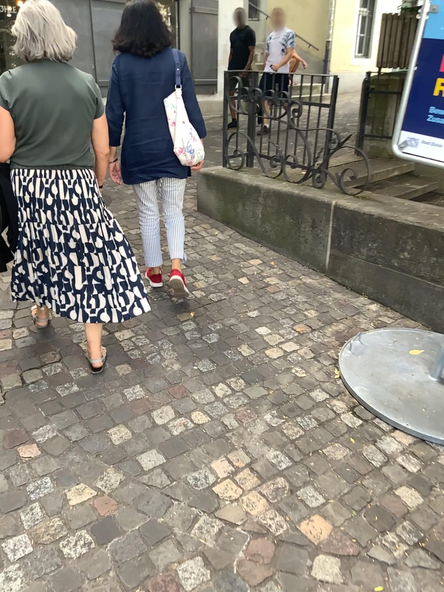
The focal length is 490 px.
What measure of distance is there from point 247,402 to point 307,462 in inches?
16.9

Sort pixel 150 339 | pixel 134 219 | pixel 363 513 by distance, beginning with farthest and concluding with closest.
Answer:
pixel 134 219, pixel 150 339, pixel 363 513

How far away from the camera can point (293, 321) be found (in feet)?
9.79

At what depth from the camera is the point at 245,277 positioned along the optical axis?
11.5 feet

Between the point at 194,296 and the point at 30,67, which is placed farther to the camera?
the point at 194,296

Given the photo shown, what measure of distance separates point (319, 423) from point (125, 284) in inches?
43.3

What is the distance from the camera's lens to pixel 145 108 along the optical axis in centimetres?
273

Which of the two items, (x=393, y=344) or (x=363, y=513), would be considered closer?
(x=363, y=513)

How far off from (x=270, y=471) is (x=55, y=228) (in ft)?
4.65

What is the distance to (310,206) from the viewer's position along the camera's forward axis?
357 cm

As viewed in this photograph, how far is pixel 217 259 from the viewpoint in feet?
12.3

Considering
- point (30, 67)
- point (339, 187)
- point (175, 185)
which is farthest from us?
point (339, 187)

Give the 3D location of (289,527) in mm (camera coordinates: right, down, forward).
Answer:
(236, 824, 1706)

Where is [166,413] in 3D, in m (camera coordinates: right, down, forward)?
(-0.24, 0.56, 2.20)

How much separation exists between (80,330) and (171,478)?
100cm

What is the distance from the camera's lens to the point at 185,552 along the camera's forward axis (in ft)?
5.24

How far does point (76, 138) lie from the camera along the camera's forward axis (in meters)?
2.19

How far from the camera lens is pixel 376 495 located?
73.0 inches

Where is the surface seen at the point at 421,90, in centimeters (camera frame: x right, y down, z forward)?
(89, -89, 219)

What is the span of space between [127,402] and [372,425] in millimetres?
1110

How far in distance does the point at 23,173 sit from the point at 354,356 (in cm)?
186

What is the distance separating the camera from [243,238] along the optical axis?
13.5 feet

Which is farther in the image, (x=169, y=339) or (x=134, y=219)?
(x=134, y=219)
